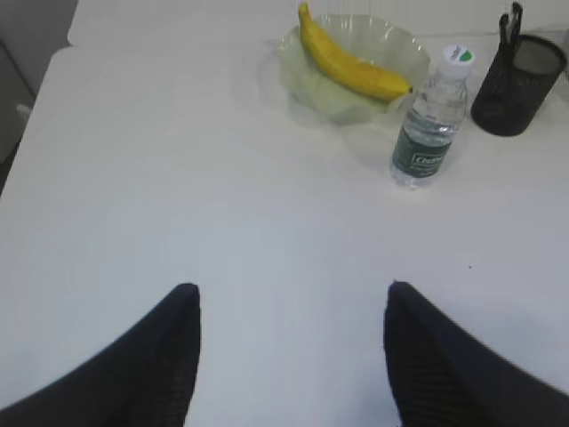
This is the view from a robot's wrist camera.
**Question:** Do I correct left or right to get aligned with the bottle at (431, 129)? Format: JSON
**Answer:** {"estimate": "right"}

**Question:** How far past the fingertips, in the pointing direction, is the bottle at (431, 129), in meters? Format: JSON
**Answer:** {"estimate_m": 0.366}

